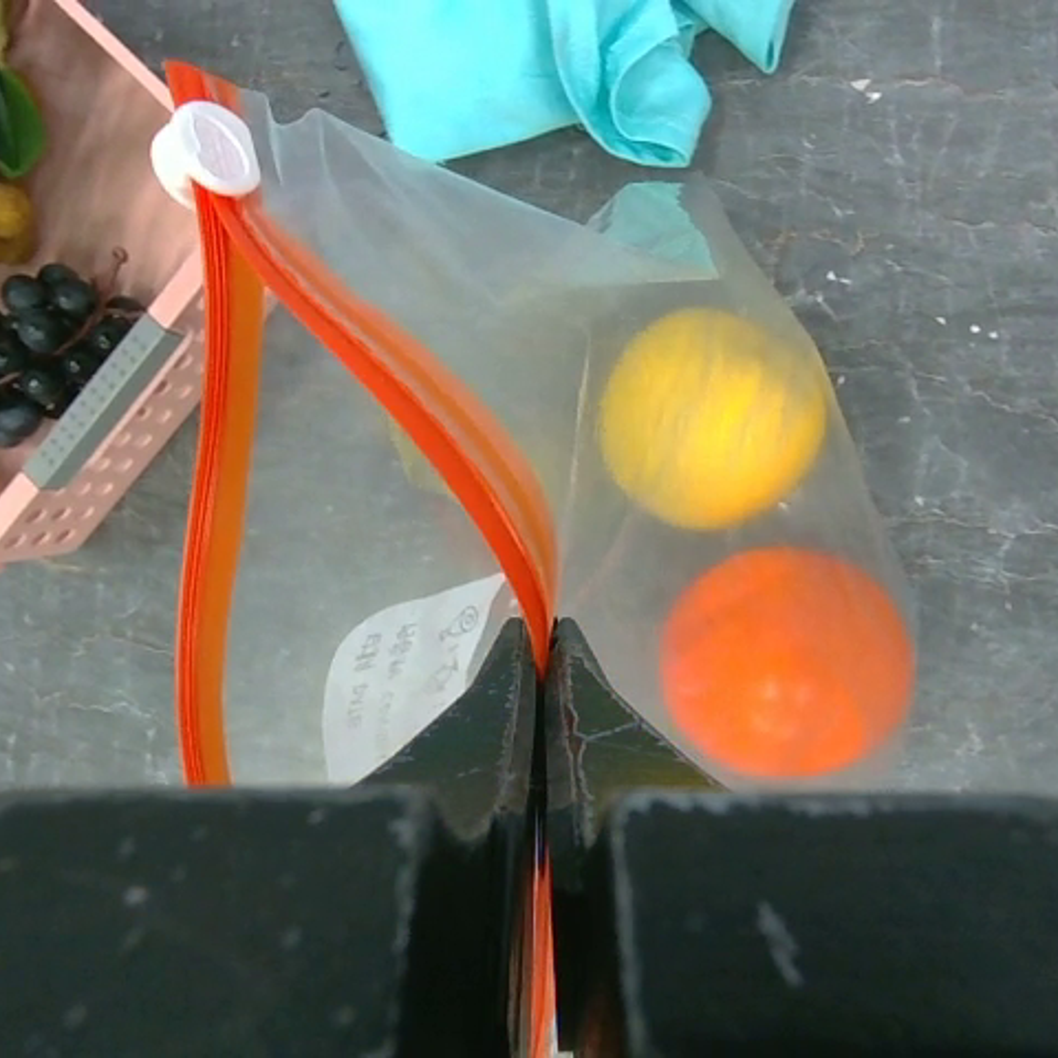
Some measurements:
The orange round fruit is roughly 102 mm across.
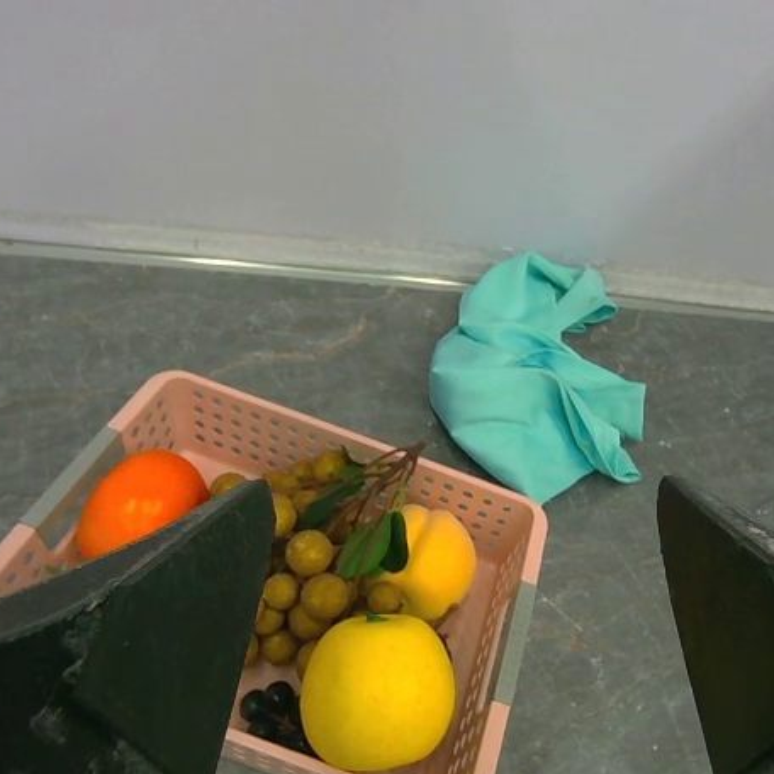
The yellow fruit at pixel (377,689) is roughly 80 mm across.
